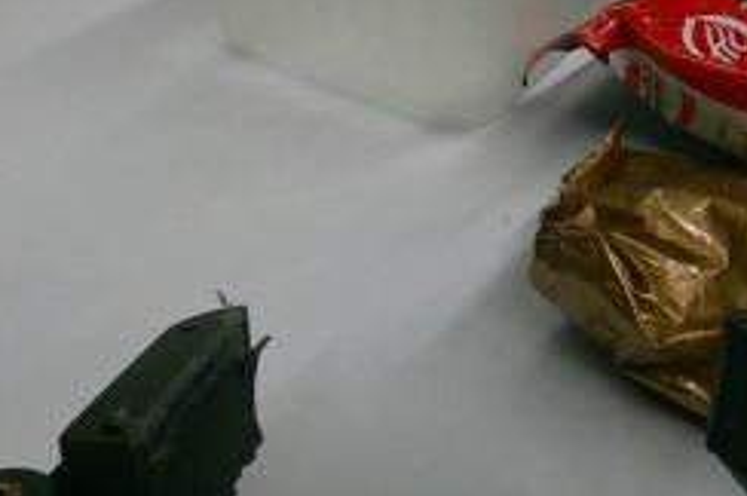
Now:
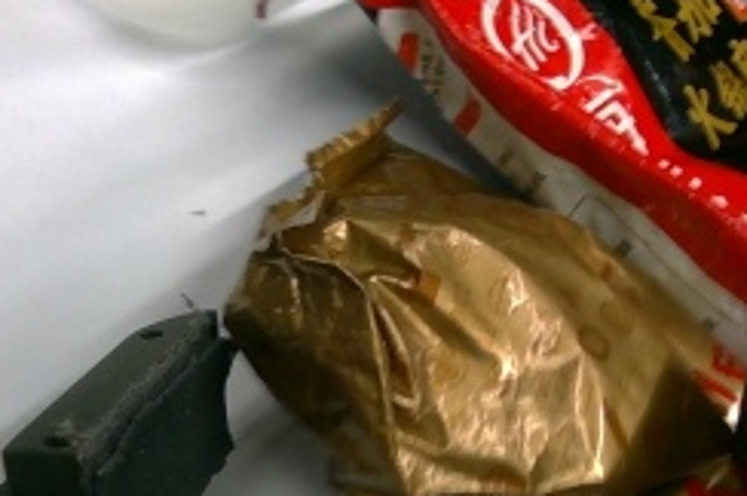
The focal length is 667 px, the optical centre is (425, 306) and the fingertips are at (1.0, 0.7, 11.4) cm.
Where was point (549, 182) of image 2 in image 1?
out of view
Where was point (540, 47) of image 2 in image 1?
[733, 50]
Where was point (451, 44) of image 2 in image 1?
[664, 60]
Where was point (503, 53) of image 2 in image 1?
[704, 58]
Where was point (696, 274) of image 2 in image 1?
out of view
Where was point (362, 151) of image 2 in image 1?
[604, 163]
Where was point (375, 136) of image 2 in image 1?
[611, 149]
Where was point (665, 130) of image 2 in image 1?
out of view
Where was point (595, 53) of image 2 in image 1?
out of view
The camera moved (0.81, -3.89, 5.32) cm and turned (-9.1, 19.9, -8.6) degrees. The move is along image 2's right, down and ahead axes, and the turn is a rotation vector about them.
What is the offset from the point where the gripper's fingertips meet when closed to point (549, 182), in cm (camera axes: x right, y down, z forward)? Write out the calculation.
Same point in image 1: out of view, so can't triangulate
Depth ≈ 13.0 cm
Right of the camera = (x - centre x) · depth / focal length = (549 - 425) · 13.0 / 667 = 2.4 cm
Down from the camera = (y - centre y) · depth / focal length = (182 - 306) · 13.0 / 667 = -2.4 cm
From the fingertips = (right, down, depth) - fingertips = (2.4, -2.4, 13.0) - (1.0, 0.7, 11.4) = (1.4, -3.1, 1.6) cm
Would closing now pinch that exact spot? no
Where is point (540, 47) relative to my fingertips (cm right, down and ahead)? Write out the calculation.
Same point in image 1: (733, 50)
Lens distortion: small
With the camera's turn undone = (733, 50) rotated by (9.1, -19.9, 8.6) degrees = (534, -15)
Shift in y = -15 - 47 = -62 px
Pixels from centre = -15 - 306 = -321 px
Depth = (focal length · move down - pixels from centre · move ahead) / shift = (667 · (-3.89) - (-321) · 5.32) / (-62) = (-2594.63 - (-1707.72)) / (-62) = -886.91 / (-62) = 14.3 cm
Right of the camera = (x - centre x) · depth / focal length = (540 - 425) · 14.3 / 667 = 2.5 cm
Down from the camera = (y - centre y) · depth / focal length = (47 - 306) · 14.3 / 667 = -5.6 cm
From the fingertips = (right, down, depth) - fingertips = (2.5, -5.6, 14.3) - (1.0, 0.7, 11.4) = (1.5, -6.3, 2.9) cm
Would closing now pinch that exact spot? no
